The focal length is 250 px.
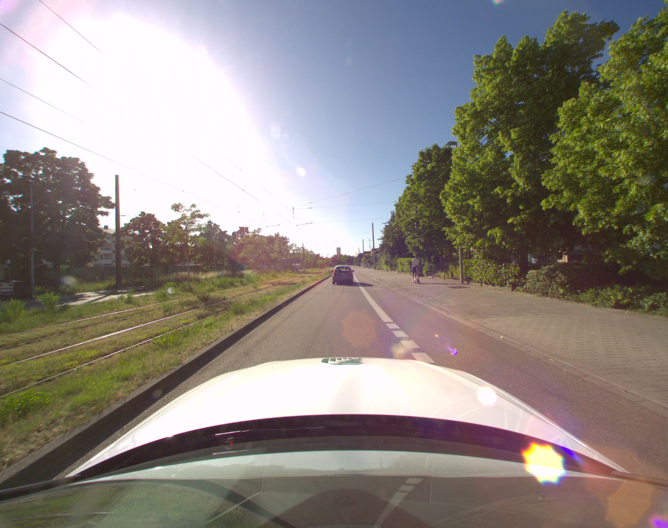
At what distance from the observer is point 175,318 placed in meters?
7.92

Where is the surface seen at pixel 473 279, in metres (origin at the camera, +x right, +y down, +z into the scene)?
(7.85, 0.95, 14.55)

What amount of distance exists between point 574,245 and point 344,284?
43.5ft

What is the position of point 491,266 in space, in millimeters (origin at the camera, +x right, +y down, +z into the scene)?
(7483, 177, 12235)

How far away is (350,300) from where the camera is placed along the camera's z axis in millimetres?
10581

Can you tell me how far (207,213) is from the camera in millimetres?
18167

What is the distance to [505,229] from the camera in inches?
363

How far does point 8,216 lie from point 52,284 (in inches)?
354

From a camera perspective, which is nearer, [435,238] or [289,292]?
[289,292]

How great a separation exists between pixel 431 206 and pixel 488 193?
1242cm

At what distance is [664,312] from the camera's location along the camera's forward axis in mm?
5751

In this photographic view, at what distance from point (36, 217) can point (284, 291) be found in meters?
22.7

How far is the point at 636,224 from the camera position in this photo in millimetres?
5497

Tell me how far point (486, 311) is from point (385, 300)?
3.99 meters

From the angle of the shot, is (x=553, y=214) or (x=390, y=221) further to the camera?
(x=390, y=221)

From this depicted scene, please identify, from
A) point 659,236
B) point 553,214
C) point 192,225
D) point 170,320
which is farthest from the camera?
point 192,225

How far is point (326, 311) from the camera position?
8.23 m

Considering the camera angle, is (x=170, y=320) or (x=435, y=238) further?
(x=435, y=238)

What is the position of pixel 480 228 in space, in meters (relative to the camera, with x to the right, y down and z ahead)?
(6.16, -1.48, 10.84)

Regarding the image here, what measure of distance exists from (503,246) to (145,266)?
43.8m

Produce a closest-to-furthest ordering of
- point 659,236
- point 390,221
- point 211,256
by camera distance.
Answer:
1. point 659,236
2. point 390,221
3. point 211,256

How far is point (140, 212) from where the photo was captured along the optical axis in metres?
32.8

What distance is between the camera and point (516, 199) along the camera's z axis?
9.02 meters
